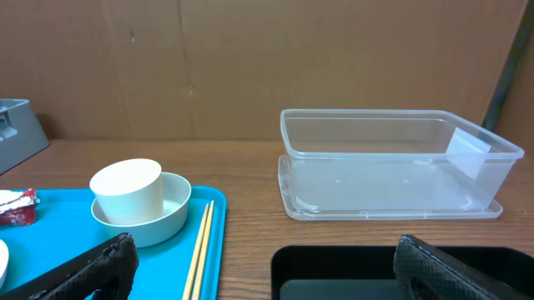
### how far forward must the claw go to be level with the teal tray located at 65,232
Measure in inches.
about 8.0 in

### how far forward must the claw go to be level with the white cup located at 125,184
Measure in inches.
about 7.7 in

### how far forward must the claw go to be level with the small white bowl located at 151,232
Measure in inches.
about 7.0 in

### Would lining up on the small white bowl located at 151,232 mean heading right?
no

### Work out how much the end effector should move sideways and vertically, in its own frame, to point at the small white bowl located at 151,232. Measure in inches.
5.3 in left; 6.0 in down

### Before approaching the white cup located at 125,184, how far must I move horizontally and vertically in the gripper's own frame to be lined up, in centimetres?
16.3 cm left; 9.7 cm down

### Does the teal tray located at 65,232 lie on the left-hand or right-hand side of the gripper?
left

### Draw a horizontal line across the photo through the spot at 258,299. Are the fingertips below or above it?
above

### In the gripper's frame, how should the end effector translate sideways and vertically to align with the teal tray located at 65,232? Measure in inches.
10.5 in left; 7.0 in down

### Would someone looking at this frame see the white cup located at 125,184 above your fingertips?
yes

